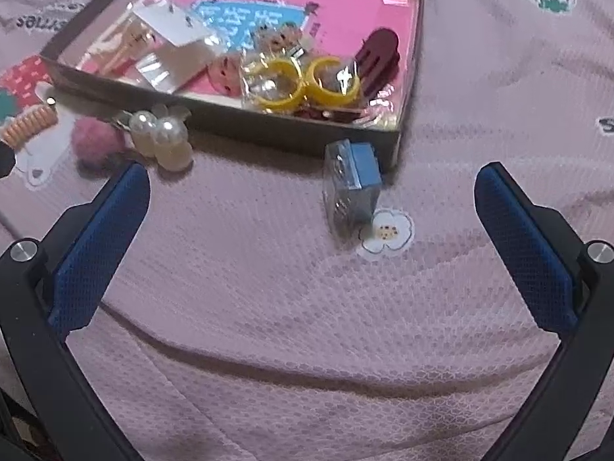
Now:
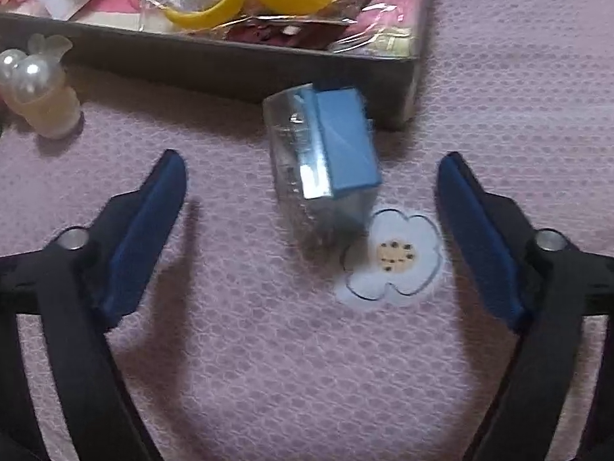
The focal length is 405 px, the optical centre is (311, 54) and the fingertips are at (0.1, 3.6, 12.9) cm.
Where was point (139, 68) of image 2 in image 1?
[227, 130]
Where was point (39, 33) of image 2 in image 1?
[161, 103]
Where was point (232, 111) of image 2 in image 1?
[291, 158]
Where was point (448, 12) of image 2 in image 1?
[421, 105]
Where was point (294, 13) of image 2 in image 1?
[331, 104]
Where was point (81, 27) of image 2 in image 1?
[193, 102]
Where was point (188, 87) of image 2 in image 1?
[265, 144]
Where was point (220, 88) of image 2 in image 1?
[287, 145]
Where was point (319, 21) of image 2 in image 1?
[345, 110]
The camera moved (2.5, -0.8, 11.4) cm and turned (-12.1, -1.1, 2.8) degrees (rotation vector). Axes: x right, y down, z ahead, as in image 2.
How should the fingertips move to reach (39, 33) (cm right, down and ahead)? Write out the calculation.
Match in image 1: (161, 103)
Lens distortion: too large to triangulate
Estimated depth ~ 15.1 cm
Right of the camera ~ -12.2 cm
Down from the camera ~ -0.9 cm
From the fingertips = (right, down, depth) - fingertips = (-12.2, -0.9, 15.1) - (0.1, 3.6, 12.9) = (-12.3, -4.5, 2.2) cm
If I closed now, would that point be between the fingertips? no
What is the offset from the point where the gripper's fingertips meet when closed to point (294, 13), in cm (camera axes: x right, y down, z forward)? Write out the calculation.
Match in image 1: (331, 104)
Lens distortion: small
Corrected for the turn = (331, 104) rotated by (12.1, 1.1, -2.8) degrees = (339, 17)
Disparity in x = 339 - 294 = 45 px
Pixels from centre = 339 - 311 = 28 px
Depth = (focal length * move right - pixels from centre * move ahead) / disparity = (405 * 2.5 - 28 * 11.4) / 45 = (1012.5 - 319.2) / 45 = 693.3 / 45 = 15.4 cm
Right of the camera = (x - centre x) * depth / focal length = (294 - 311) * 15.4 / 405 = -0.6 cm
Down from the camera = (y - centre y) * depth / focal length = (13 - 54) * 15.4 / 405 = -1.6 cm
From the fingertips = (right, down, depth) - fingertips = (-0.6, -1.6, 15.4) - (0.1, 3.6, 12.9) = (-0.7, -5.2, 2.5) cm
If I closed now, would that point be between the fingertips? no
